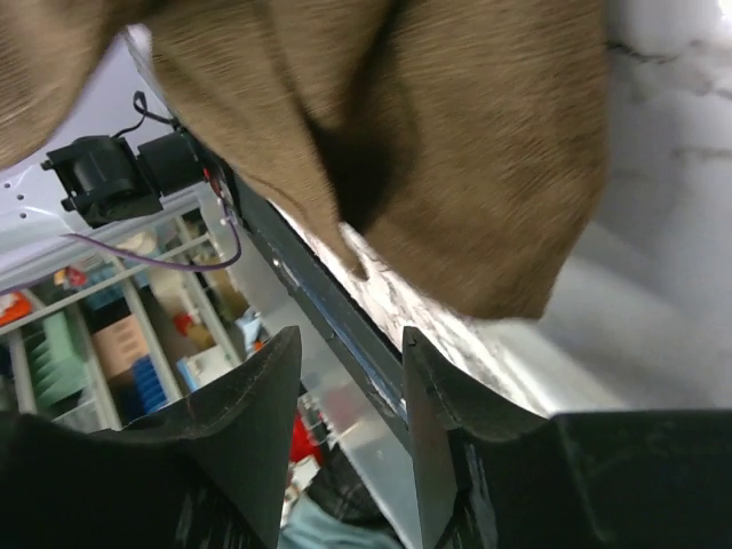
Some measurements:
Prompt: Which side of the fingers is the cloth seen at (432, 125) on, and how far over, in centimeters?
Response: 2.0 cm to the right

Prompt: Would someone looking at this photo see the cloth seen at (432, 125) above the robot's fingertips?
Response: yes

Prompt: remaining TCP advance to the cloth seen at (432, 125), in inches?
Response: 0.4 in

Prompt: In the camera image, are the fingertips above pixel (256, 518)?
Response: yes

